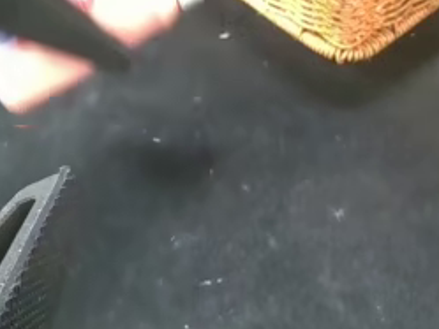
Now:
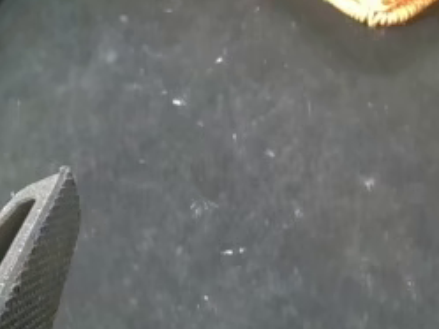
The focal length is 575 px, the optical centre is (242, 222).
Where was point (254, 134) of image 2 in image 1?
[230, 169]
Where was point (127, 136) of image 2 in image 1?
[110, 174]
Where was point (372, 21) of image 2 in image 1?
[340, 58]
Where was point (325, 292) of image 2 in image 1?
[299, 319]
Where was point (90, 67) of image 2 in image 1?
[74, 109]
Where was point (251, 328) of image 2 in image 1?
out of view
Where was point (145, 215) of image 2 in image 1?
[128, 250]
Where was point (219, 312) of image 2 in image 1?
out of view
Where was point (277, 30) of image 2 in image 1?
[250, 69]
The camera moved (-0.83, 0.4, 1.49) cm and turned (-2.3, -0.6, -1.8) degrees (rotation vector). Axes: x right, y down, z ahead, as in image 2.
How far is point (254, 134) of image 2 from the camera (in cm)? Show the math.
Match in image 1: (230, 169)
Lens distortion: small
Without the rotation = (230, 169) rotated by (2.3, 0.6, 1.8) degrees = (238, 145)
Parallax in x = 238 - 254 = -16 px
Pixels from centre = 238 - 242 = -4 px
Depth = (focal length * move right - pixels from centre * move ahead) / parallax = (575 * (-0.83) - (-4) * 1.49) / (-16) = (-477.25 - (-5.96)) / (-16) = -471.29 / (-16) = 29.5 cm
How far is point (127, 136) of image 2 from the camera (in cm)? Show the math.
Match in image 1: (110, 174)
Lens distortion: small
Without the rotation = (110, 174) rotated by (2.3, 0.6, 1.8) degrees = (118, 147)
Parallax in y = 147 - 136 = 11 px
Pixels from centre = 147 - 222 = -75 px
Depth = (focal length * move down - pixels from centre * move ahead) / parallax = (575 * 0.4 - (-75) * 1.49) / 11 = (230 - (-111.75)) / 11 = 341.75 / 11 = 31.1 cm
